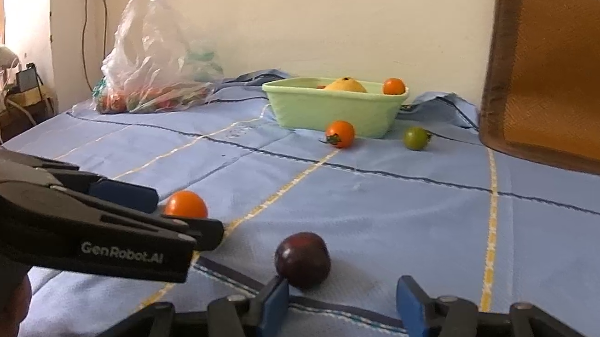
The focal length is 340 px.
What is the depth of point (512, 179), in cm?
29.9
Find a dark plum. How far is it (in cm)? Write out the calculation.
Pixel: (302, 260)
Edge pixels: (291, 235), (313, 288)
Size in pixels = √((313 − 291)² + (288 − 235)²) = 57 px
Physical size ≈ 2.8 cm
Distance = focal length × physical size / size in pixels = 340 × 2.8 / 57 = 16.7 cm
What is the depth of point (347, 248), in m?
0.197
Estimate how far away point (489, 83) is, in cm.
45.8
